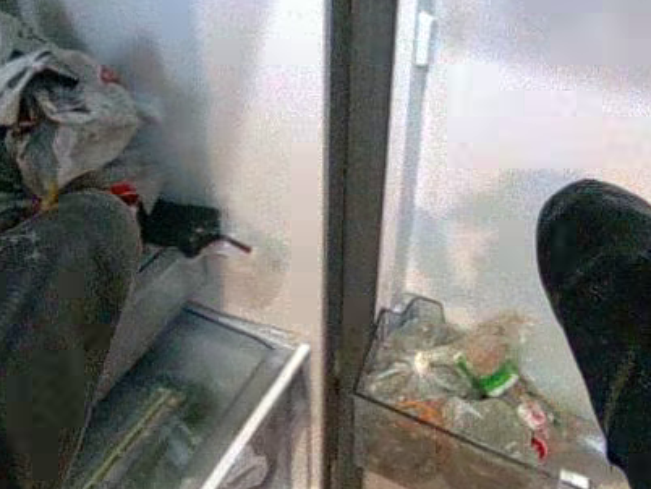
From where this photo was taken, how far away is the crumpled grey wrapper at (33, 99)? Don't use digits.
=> Forty-six centimetres
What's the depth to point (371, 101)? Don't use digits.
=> Forty-six centimetres
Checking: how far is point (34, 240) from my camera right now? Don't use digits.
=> Seven centimetres
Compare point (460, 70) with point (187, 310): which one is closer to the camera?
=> Point (460, 70)
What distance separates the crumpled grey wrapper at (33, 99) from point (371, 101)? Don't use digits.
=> Twenty-five centimetres
